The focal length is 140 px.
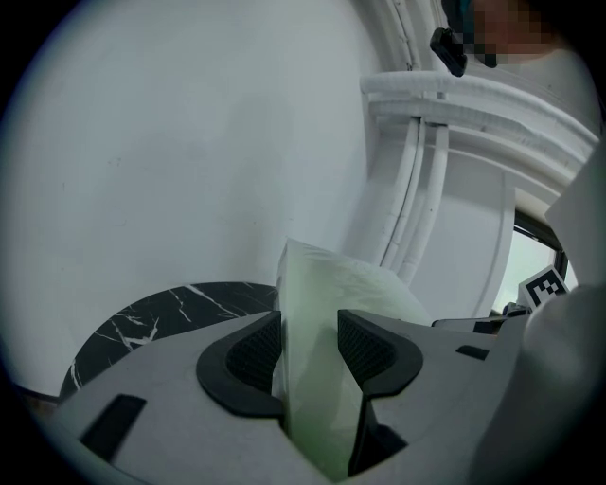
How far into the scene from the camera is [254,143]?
36.1cm

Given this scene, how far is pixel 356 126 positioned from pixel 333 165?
33.9cm

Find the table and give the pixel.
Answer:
(161,317)

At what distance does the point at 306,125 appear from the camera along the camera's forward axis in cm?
45.8

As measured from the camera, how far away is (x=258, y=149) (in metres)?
0.378

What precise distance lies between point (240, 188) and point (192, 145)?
17.4 cm

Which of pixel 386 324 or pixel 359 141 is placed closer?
pixel 386 324

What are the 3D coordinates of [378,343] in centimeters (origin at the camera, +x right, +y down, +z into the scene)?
(3.5, 4.8, 5.5)

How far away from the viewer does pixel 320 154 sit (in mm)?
566

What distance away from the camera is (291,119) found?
1.331ft

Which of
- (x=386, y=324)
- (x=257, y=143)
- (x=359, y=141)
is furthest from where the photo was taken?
(x=359, y=141)

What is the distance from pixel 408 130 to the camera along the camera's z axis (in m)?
0.666

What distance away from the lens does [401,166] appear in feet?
2.252

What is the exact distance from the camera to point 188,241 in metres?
0.323

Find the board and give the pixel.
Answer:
(328, 294)

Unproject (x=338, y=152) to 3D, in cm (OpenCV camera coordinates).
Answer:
(17.2, -45.7, 64.6)

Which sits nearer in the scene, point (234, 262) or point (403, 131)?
point (234, 262)

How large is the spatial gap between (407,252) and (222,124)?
899 millimetres

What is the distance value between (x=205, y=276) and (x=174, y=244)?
13.7cm
